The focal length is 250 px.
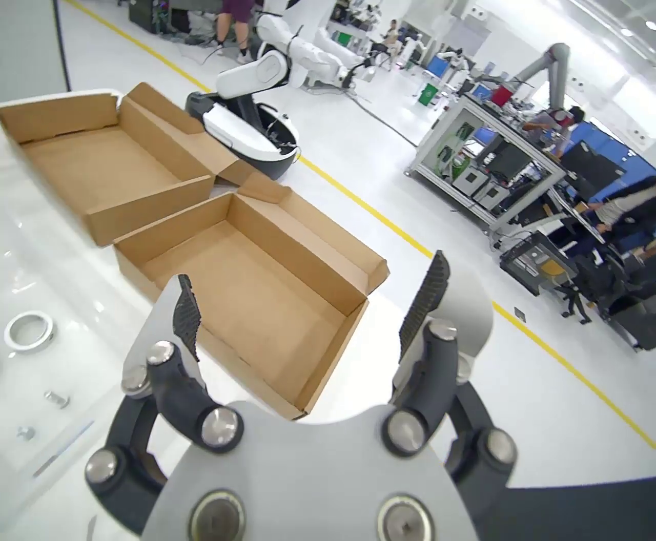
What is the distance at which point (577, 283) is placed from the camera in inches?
93.18

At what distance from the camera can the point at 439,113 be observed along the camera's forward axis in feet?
15.522

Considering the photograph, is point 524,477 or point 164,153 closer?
point 164,153

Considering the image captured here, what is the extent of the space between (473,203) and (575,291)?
1.467m

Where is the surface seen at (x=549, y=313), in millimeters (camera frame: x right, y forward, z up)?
(2340, 2264, -498)

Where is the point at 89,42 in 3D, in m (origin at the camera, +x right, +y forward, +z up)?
(-2.217, 2.193, 2.205)

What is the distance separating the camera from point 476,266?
2.228 metres

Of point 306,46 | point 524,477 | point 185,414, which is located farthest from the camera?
point 524,477

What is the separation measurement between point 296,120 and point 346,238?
8.034 ft

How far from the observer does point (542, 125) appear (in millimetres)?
2354

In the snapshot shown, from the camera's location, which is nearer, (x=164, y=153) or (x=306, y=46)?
(x=164, y=153)

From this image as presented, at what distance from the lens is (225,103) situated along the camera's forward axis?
1.543 meters

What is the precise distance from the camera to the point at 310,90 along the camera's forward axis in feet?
10.554

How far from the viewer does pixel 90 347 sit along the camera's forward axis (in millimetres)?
291

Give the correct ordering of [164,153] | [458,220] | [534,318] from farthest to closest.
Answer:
[458,220] → [534,318] → [164,153]

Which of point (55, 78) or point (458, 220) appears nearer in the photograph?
point (55, 78)

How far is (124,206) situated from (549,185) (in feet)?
10.780

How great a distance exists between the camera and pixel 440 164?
2730mm

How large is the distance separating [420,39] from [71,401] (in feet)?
22.072

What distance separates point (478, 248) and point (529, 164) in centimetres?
137.9

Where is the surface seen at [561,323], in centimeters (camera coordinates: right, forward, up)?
(246.4, 224.6, -59.5)

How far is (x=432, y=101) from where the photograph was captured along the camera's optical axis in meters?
4.927

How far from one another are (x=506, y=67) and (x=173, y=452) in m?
6.112
